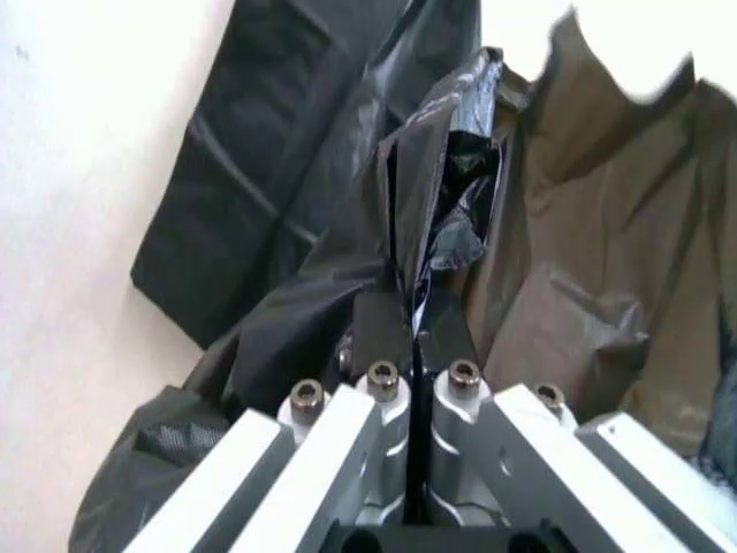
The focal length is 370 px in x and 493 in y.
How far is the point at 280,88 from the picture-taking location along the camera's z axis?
0.315 m

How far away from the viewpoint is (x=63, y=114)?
0.304 metres

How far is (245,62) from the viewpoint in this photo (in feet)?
1.009

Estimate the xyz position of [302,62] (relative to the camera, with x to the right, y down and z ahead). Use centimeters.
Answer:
(-5.3, -13.6, 31.2)

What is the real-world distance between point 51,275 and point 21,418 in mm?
133

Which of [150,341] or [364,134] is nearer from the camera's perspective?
[364,134]

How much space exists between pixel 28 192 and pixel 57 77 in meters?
0.081

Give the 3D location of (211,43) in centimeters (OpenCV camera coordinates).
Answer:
(-13.1, -15.0, 31.5)

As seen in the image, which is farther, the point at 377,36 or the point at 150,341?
the point at 150,341

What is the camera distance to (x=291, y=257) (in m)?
0.347

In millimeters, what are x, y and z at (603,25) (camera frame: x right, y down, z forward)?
(259, -206, 401)

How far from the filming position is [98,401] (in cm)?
39.9

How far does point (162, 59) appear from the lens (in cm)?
31.0

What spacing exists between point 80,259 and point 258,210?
6.87 inches

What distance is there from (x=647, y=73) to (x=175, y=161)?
519 millimetres

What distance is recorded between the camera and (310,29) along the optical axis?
0.307 metres

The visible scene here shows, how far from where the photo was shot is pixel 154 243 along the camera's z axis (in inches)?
13.32

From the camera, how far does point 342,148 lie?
33.0 cm

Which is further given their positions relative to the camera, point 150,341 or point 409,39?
point 150,341

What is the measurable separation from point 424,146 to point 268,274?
25.9 centimetres

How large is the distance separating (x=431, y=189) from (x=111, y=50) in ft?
1.027
